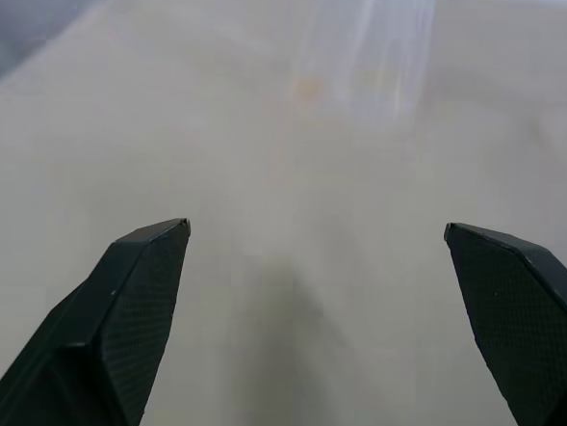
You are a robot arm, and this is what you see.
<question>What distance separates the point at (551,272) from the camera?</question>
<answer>Approximately 6.4 cm</answer>
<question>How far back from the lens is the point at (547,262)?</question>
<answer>Approximately 6.7 cm</answer>
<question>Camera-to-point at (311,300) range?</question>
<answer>Approximately 13.3 cm</answer>
